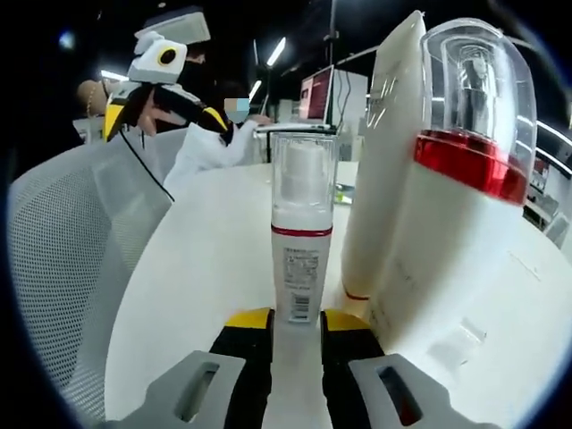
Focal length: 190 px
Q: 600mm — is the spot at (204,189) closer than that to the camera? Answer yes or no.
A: yes
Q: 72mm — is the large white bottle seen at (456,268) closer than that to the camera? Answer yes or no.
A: yes
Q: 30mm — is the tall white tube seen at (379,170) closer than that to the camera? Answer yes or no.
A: no
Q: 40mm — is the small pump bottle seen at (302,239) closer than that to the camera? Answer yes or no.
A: no
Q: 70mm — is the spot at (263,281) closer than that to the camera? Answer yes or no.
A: no
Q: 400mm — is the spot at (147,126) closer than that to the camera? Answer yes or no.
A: yes
